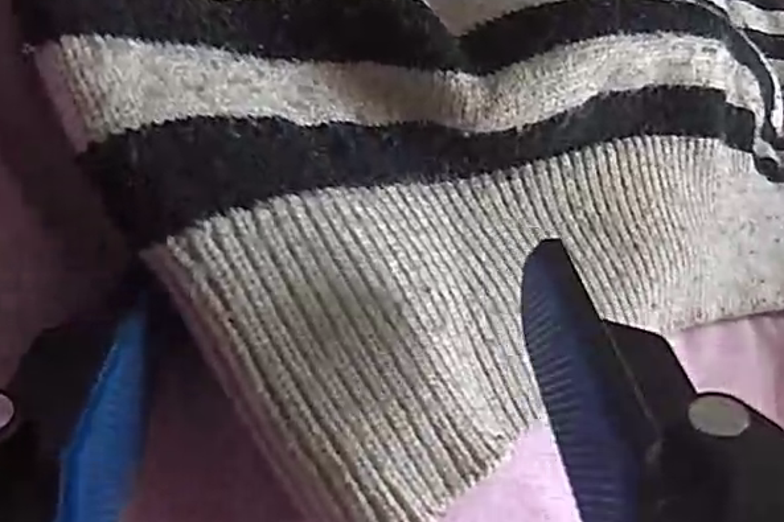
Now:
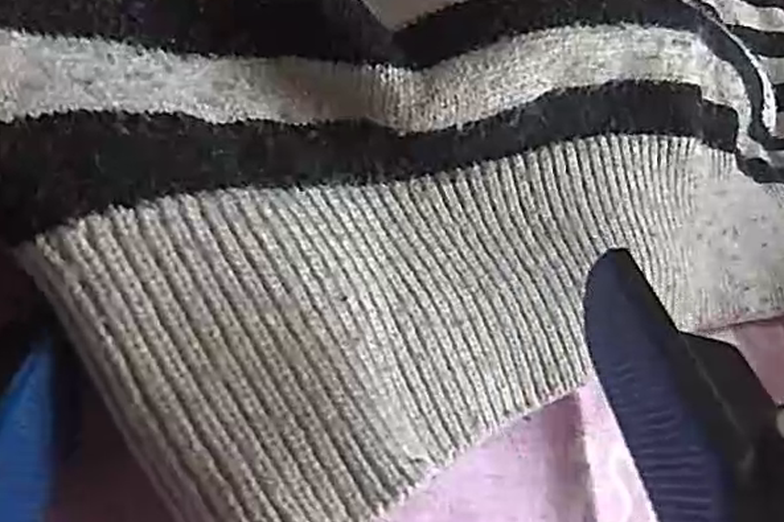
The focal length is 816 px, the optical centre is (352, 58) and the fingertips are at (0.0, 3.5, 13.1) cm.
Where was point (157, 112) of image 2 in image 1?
[259, 117]
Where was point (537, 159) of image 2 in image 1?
[581, 158]
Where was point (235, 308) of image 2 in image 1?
[340, 300]
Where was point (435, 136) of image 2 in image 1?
[497, 137]
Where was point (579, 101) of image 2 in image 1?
[620, 104]
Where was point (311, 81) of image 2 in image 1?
[387, 85]
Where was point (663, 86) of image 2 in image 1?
[692, 91]
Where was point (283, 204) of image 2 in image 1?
[369, 202]
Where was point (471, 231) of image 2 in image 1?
[526, 226]
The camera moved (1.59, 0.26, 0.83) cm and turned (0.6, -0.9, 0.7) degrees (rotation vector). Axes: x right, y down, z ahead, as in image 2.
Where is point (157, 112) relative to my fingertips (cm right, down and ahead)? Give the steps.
Same point in image 1: (259, 117)
Lens distortion: small
With the camera's turn undone = (259, 117) rotated by (-0.6, 0.9, -0.7) degrees = (273, 127)
Parallax in x = 273 - 157 = 116 px
Pixels from centre = 273 - 352 = -79 px
Depth = (focal length * move right - pixels from centre * move ahead) / parallax = (816 * 1.59 - (-79) * 0.83) / 116 = (1297.44 - (-65.57)) / 116 = 1363.01 / 116 = 11.8 cm
Right of the camera = (x - centre x) * depth / focal length = (157 - 352) * 11.8 / 816 = -2.8 cm
Down from the camera = (y - centre y) * depth / focal length = (112 - 58) * 11.8 / 816 = 0.8 cm
From the fingertips = (right, down, depth) - fingertips = (-2.8, 0.8, 11.8) - (0.0, 3.5, 13.1) = (-2.8, -2.7, -1.3) cm
Between the fingers? no
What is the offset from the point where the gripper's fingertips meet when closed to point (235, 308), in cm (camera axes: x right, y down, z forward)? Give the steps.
Same point in image 1: (340, 300)
Lens distortion: small
With the camera's turn undone = (340, 300) rotated by (-0.6, 0.9, -0.7) degrees = (356, 309)
Parallax in x = 356 - 235 = 121 px
Pixels from centre = 356 - 352 = 4 px
Depth = (focal length * move right - pixels from centre * move ahead) / parallax = (816 * 1.59 - 4 * 0.83) / 121 = (1297.44 - 3.32) / 121 = 1294.12 / 121 = 10.7 cm
Right of the camera = (x - centre x) * depth / focal length = (235 - 352) * 10.7 / 816 = -1.5 cm
Down from the camera = (y - centre y) * depth / focal length = (308 - 58) * 10.7 / 816 = 3.3 cm
From the fingertips = (right, down, depth) - fingertips = (-1.5, 3.3, 10.7) - (0.0, 3.5, 13.1) = (-1.5, -0.2, -2.4) cm
Between the fingers? yes
